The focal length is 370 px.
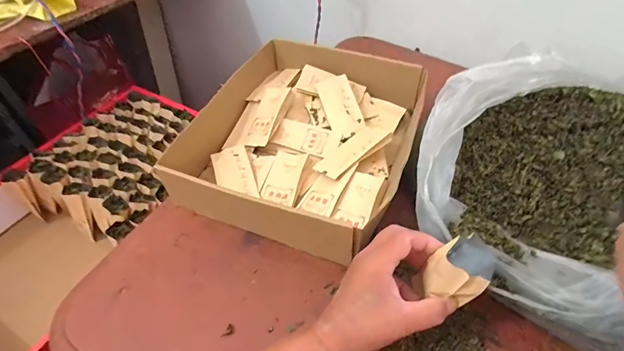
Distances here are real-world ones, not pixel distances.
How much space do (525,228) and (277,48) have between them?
469 millimetres

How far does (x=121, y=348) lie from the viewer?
40.7cm

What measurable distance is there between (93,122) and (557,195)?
0.791m

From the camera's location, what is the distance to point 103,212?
61.4cm

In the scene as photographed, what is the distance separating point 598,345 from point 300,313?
28.4 cm

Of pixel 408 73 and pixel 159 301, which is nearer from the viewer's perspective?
pixel 159 301

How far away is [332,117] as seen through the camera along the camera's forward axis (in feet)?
1.858

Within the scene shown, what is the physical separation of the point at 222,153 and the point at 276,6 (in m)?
0.716

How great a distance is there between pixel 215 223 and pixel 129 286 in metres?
0.124

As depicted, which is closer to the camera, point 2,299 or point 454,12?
point 2,299

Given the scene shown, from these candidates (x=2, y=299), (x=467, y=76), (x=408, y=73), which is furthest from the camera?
(x=2, y=299)

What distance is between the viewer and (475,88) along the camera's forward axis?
1.236ft

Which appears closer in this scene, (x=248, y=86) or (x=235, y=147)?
(x=235, y=147)

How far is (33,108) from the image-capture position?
82.8cm

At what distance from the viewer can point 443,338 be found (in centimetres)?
37.7

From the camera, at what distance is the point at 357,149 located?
0.505 m

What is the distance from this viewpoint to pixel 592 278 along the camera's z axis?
0.352m

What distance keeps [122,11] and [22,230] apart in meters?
0.581

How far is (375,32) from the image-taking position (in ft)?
2.636

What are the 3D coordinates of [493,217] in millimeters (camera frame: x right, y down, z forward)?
(215, 49, 435)

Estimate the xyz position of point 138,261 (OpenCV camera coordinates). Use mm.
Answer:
(-222, 110, 469)

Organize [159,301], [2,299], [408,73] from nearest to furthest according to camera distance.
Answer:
[159,301] < [408,73] < [2,299]

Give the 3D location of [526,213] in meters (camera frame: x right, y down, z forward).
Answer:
(0.254, 0.045, 0.434)
